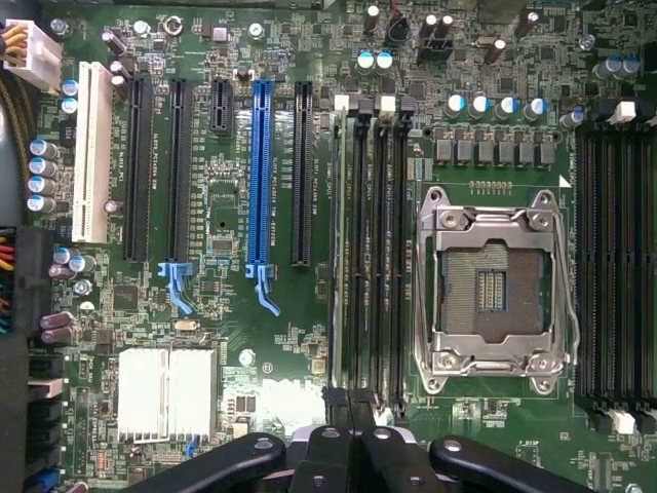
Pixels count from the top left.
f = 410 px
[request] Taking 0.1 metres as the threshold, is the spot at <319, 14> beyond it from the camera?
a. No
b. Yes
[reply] b.
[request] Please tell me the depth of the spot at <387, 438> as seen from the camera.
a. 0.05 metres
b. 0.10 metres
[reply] b.
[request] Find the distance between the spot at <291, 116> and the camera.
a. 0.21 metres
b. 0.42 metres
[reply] a.
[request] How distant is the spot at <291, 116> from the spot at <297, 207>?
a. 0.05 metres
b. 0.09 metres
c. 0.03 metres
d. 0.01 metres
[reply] a.
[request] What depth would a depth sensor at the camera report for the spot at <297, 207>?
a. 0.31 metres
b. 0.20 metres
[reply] b.
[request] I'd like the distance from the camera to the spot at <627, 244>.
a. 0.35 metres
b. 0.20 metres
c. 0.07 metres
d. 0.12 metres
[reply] b.
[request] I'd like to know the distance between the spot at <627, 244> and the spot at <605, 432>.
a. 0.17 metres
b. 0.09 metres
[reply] b.
